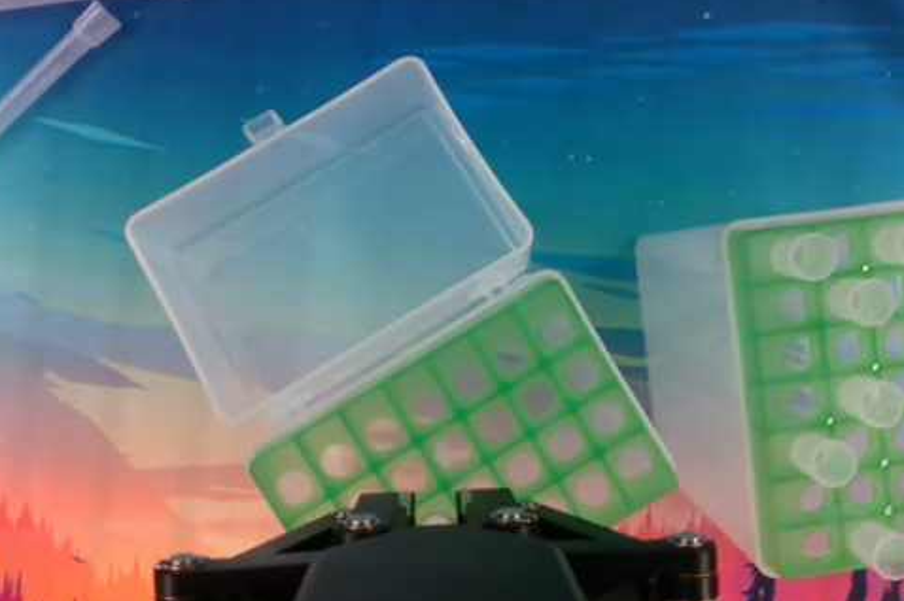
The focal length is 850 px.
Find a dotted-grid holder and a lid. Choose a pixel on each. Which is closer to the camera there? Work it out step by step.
Dotted-grid holder: at (804, 350), depth ~ 29.1 cm
Lid: at (350, 233), depth ~ 41.4 cm
Comparison: 29.1 < 41.4
Closer to the camera: dotted-grid holder
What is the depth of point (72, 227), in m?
0.41
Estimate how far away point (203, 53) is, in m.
0.41
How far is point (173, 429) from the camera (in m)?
0.41
